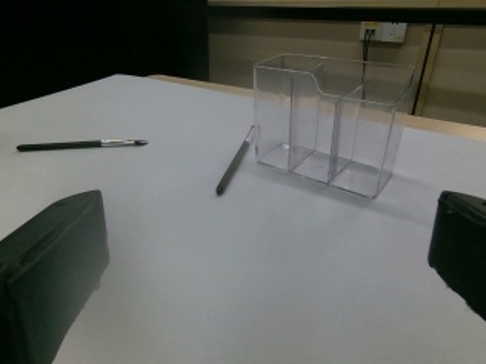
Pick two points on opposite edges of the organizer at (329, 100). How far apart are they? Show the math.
Actual span ≈ 11.5 cm
Edges: (322, 181), (335, 59)
Span in the image = √((335 - 322)² + (181 - 59)²) = 123 px
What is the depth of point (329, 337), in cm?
18.2
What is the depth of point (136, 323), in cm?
19.6
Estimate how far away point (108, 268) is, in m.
0.234
